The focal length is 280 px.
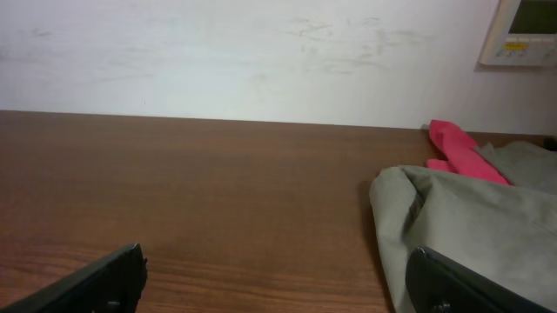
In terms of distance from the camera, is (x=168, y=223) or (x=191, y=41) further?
(x=191, y=41)

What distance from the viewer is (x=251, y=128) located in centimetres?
59.9

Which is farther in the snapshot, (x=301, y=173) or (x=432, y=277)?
(x=301, y=173)

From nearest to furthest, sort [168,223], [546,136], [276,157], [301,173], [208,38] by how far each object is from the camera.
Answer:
[168,223] < [301,173] < [276,157] < [208,38] < [546,136]

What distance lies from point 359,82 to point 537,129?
1.321 feet

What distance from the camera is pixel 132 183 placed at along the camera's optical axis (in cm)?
42.2

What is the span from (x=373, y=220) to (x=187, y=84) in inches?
18.20

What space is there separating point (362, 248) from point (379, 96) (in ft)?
1.226

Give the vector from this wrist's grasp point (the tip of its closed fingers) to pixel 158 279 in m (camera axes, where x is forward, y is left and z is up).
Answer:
(0.185, 0.117, -0.089)

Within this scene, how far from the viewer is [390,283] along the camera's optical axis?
0.269 m

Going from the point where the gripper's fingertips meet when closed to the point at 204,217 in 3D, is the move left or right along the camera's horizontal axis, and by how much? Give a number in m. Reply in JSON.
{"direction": "left", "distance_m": 0.091}

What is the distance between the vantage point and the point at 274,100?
1.997 feet

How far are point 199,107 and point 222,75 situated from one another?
0.092 metres

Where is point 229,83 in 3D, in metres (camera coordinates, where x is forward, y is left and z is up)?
(0.597, 0.099, 0.153)

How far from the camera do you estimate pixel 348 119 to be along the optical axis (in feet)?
2.032

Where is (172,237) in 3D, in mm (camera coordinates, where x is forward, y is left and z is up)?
(329, 121, -96)

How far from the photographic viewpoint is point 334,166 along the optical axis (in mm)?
475

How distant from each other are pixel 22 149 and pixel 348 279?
591mm

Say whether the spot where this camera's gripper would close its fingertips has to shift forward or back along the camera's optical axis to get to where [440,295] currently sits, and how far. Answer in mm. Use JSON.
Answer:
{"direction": "back", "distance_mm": 17}

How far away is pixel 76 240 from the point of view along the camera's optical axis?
1.055 feet

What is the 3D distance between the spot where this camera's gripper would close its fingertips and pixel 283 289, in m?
0.202

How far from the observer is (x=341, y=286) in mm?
276

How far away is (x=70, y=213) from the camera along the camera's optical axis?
14.21 inches

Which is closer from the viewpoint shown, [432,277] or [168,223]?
[432,277]

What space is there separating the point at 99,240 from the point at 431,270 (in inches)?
13.90

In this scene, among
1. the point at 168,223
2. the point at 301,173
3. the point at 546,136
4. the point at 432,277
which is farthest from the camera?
the point at 546,136

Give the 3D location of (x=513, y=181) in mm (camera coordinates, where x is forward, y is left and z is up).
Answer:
(403, -343, -37)
